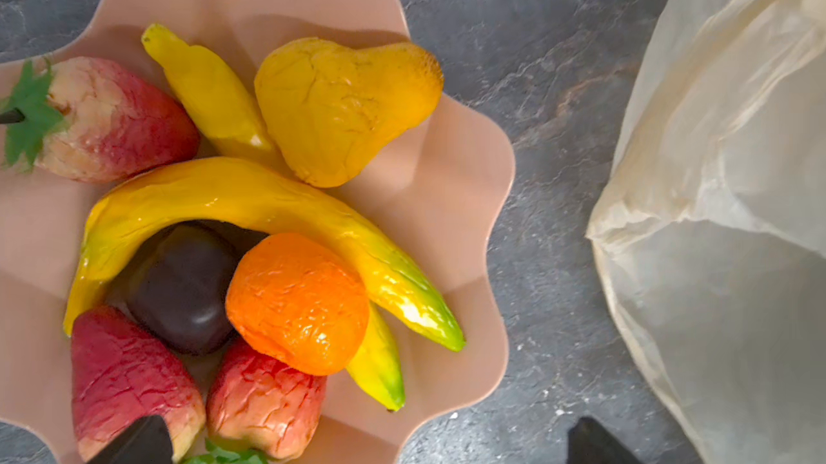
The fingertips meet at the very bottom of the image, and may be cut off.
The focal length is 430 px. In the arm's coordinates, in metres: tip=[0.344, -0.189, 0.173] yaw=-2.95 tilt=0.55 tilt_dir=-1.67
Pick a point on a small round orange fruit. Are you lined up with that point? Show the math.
Small round orange fruit: pixel (298, 301)
Where the gripper would land: (324, 352)
Gap right in the picture ≈ -0.011 m
Gap up in the picture ≈ 0.018 m
Picture right, in the arm's axes = (cos(yaw), sin(yaw)) = (cos(-2.95), sin(-2.95)) = (-0.982, -0.190)
Picture up, in the arm's axes = (-sin(yaw), cos(yaw)) = (0.190, -0.982)
Move = gap right × picture right + gap up × picture up = -0.011 × (-0.982, -0.190) + 0.018 × (0.190, -0.982) = (0.014, -0.016) m
Target = tip + move = (0.344, -0.189) + (0.014, -0.016) = (0.358, -0.205) m
Length of the move = √(0.014² + (-0.016)²) = 0.021 m
Lined up (within 0.02 m)? 0.021 ≥ 0.02, so no
